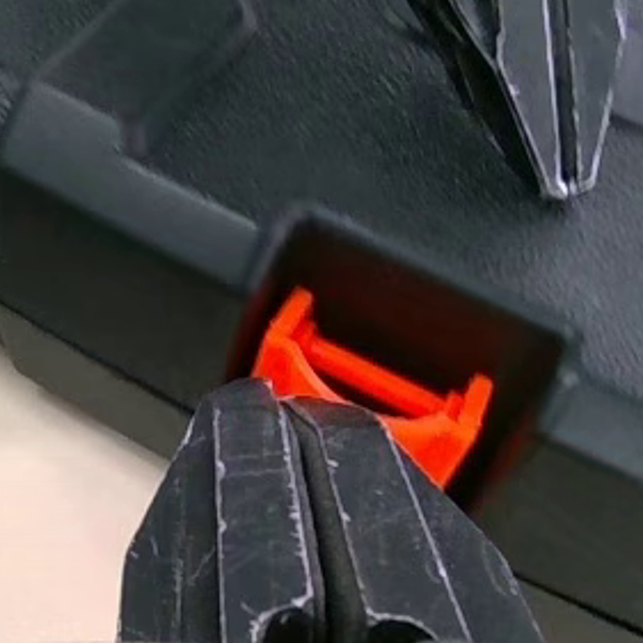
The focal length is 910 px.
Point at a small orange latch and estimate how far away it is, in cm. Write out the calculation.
Position in the image: (376, 387)
Endpoints: (264, 332), (477, 438)
Size in the image = √((477 − 264)² + (438 − 332)²) = 238 px
True size ≈ 3.0 cm
Distance from the camera = focal length × true size / size in the image = 910 × 3.0 / 238 = 11.5 cm
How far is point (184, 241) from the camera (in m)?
0.122
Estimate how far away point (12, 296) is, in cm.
15.0
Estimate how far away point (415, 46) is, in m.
0.142
